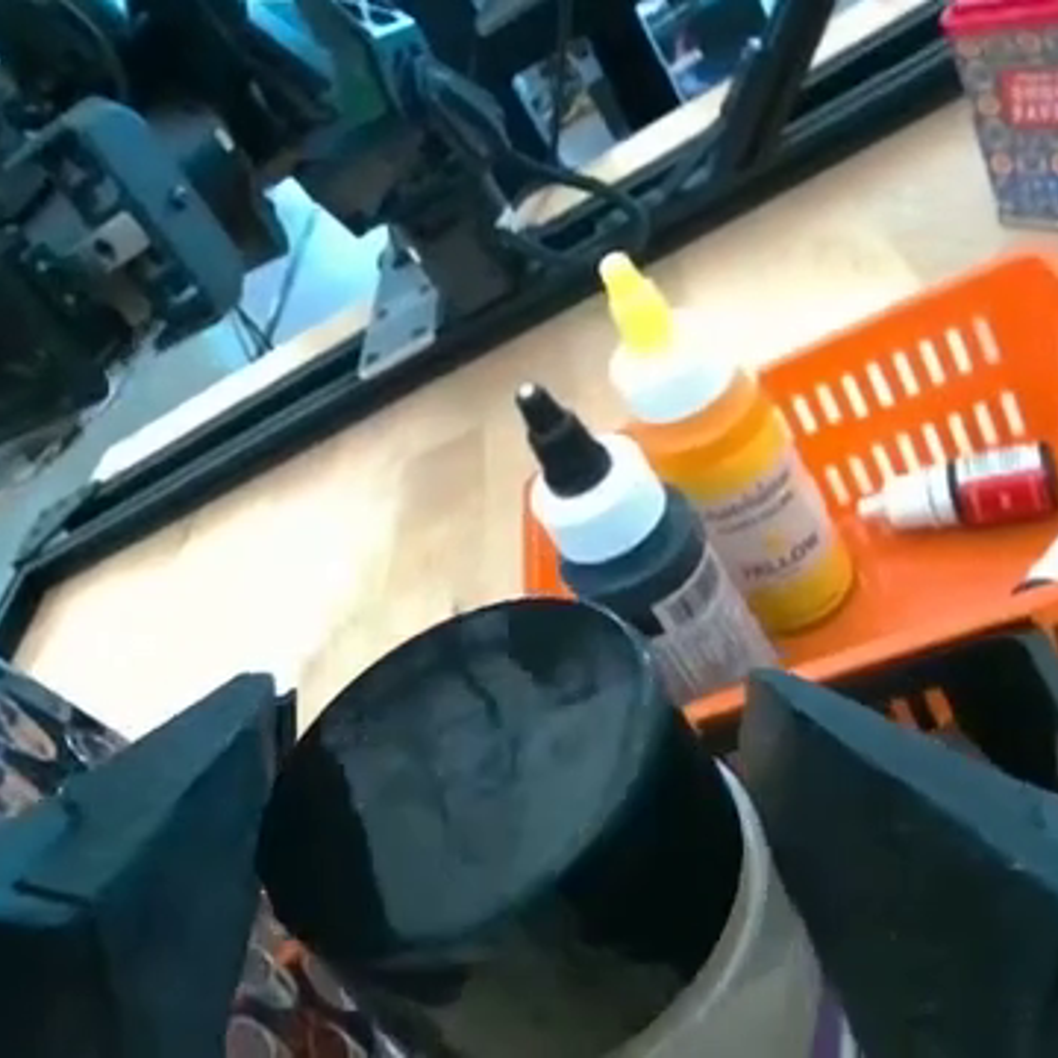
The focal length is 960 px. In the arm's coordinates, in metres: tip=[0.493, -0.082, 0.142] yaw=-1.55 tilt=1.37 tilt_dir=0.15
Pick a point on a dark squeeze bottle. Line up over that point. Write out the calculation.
Dark squeeze bottle: at (627, 545)
Where the gripper would land: below the picture
Gap right in the picture ~ 0.009 m
Gap up in the picture ~ 0.092 m
Picture right, in the arm's axes = (cos(yaw), sin(yaw)) = (cos(-1.55), sin(-1.55)) = (0.021, -1.000)
Picture up, in the arm's axes = (-sin(yaw), cos(yaw)) = (1.000, 0.021)
Move = gap right * picture right + gap up * picture up = 0.009 * (0.021, -1.000) + 0.092 * (1.000, 0.021) = (0.092, -0.007) m
Goal = tip + move = (0.493, -0.082) + (0.092, -0.007) = (0.585, -0.089) m
Length of the move = sqrt(0.092**2 + (-0.007)**2) = 0.092 m
Lined up to begin with (within 0.02 m)? 0.092 >= 0.02, so no
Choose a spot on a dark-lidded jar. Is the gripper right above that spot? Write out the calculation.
Dark-lidded jar: at (504, 794)
Where the gripper would land: below the picture
Gap right in the picture ~ 0.004 m
Gap up in the picture ~ -0.022 m, after correcting for the viewing angle (in raw pixels, the point is above the landing spot)
Picture right, in the arm's axes = (cos(yaw), sin(yaw)) = (cos(-1.55), sin(-1.55)) = (0.021, -1.000)
Picture up, in the arm's axes = (-sin(yaw), cos(yaw)) = (1.000, 0.021)
Move = gap right * picture right + gap up * picture up = 0.004 * (0.021, -1.000) + (-0.022) * (1.000, 0.021) = (-0.022, -0.004) m
Goal = tip + move = (0.493, -0.082) + (-0.022, -0.004) = (0.471, -0.086) m
Length of the move = sqrt((-0.022)**2 + (-0.004)**2) = 0.022 m
Lined up (within 0.02 m)? 0.022 >= 0.02, so no
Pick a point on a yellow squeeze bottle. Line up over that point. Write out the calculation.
Yellow squeeze bottle: at (736, 474)
Where the gripper would land: below the picture
Gap right in the picture ~ 0.037 m
Gap up in the picture ~ 0.124 m
Picture right, in the arm's axes = (cos(yaw), sin(yaw)) = (cos(-1.55), sin(-1.55)) = (0.021, -1.000)
Picture up, in the arm's axes = (-sin(yaw), cos(yaw)) = (1.000, 0.021)
Move = gap right * picture right + gap up * picture up = 0.037 * (0.021, -1.000) + 0.124 * (1.000, 0.021) = (0.125, -0.034) m
Goal = tip + move = (0.493, -0.082) + (0.125, -0.034) = (0.618, -0.116) m
Length of the move = sqrt(0.125**2 + (-0.034)**2) = 0.130 m
Lined up to begin with (within 0.02 m)? 0.130 >= 0.02, so no
